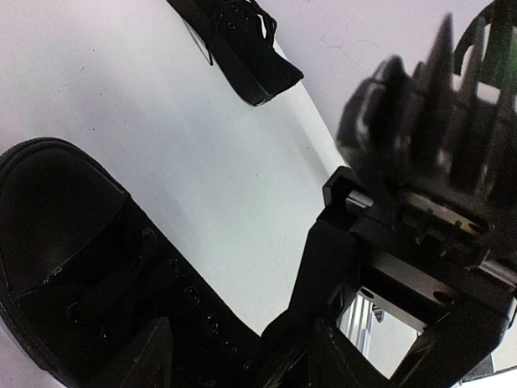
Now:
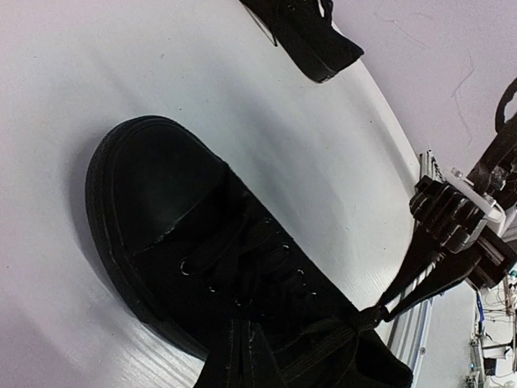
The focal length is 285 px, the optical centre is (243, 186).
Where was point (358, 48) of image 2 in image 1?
[297, 71]
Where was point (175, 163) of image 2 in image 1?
[66, 195]
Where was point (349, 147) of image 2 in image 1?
[282, 174]
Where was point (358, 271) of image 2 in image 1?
hidden
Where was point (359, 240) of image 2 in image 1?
[289, 272]
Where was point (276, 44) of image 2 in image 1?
[212, 63]
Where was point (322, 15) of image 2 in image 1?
[263, 36]
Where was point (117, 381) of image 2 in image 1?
out of view
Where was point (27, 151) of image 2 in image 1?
out of view
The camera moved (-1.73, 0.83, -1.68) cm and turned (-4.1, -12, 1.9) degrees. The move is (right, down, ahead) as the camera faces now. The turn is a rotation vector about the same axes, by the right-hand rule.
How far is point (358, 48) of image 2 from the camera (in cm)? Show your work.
Same point in image 1: (297, 71)
Lens distortion: too large to triangulate
Estimated depth ≈ 30.2 cm
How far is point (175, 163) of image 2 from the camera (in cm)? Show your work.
Same point in image 1: (66, 195)
Lens distortion: too large to triangulate
Estimated depth ≈ 12.9 cm
